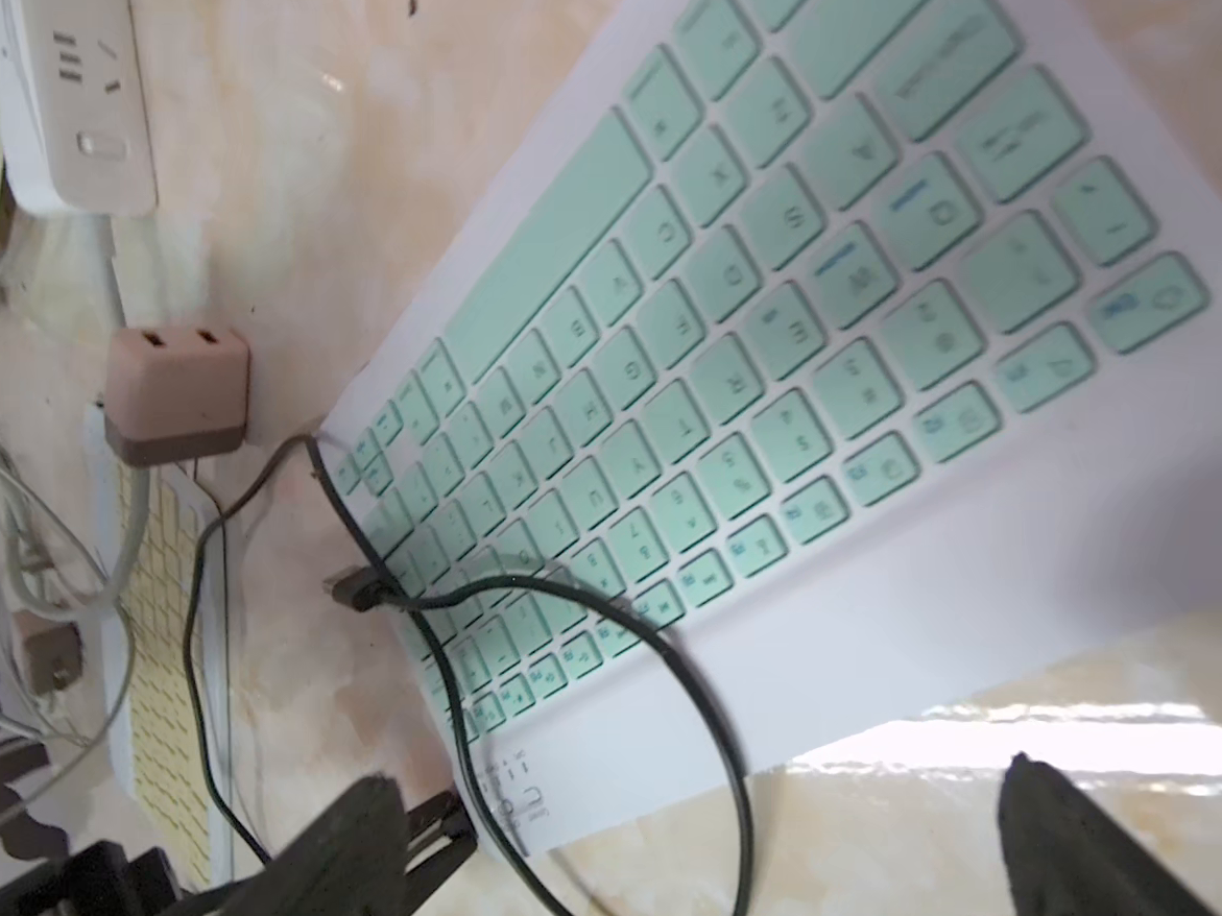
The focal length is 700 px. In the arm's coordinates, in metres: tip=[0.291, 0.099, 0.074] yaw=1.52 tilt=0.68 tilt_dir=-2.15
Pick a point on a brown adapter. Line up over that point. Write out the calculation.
Brown adapter: pixel (178, 393)
Going straight down, the gripper lands at: (875, 637)
Offset right in the picture: about -0.262 m
Offset up in the picture: about 0.033 m
Picture right, in the arm's axes = (cos(yaw), sin(yaw)) = (cos(1.52), sin(1.52)) = (0.051, 0.999)
Picture up, in the arm's axes = (-sin(yaw), cos(yaw)) = (-0.999, 0.051)
Move = offset right * picture right + offset up * picture up = -0.262 * (0.051, 0.999) + 0.033 * (-0.999, 0.051) = (-0.046, -0.260) m
Target = tip + move = (0.291, 0.099) + (-0.046, -0.260) = (0.245, -0.161) m
Length of the move = sqrt((-0.046)^2 + (-0.260)^2) = 0.264 m
Lined up before moving (within 0.02 m)? 0.264 >= 0.02, so no
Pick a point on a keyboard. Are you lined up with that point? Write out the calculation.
Keyboard: pixel (1075, 503)
Going straight down, the gripper lands at: (875, 637)
Offset right in the picture: about 0.035 m
Offset up in the picture: about 0.032 m
Picture right, in the arm's axes = (cos(yaw), sin(yaw)) = (cos(1.52), sin(1.52)) = (0.051, 0.999)
Picture up, in the arm's axes = (-sin(yaw), cos(yaw)) = (-0.999, 0.051)
Move = offset right * picture right + offset up * picture up = 0.035 * (0.051, 0.999) + 0.032 * (-0.999, 0.051) = (-0.030, 0.037) m
Target = tip + move = (0.291, 0.099) + (-0.030, 0.037) = (0.261, 0.136) m
Length of the move = sqrt((-0.030)^2 + 0.037^2) = 0.048 m
Lined up (within 0.02 m)? 0.048 >= 0.02, so no
